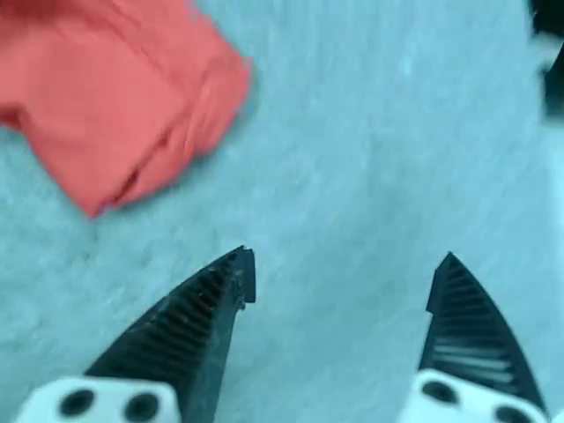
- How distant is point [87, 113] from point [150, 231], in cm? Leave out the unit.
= 8
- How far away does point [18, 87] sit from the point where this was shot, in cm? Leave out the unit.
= 19
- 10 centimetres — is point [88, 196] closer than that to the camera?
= No
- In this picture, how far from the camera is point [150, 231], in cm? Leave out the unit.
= 24
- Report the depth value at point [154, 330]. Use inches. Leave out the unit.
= 4
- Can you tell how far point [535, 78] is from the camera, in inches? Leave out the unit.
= 12
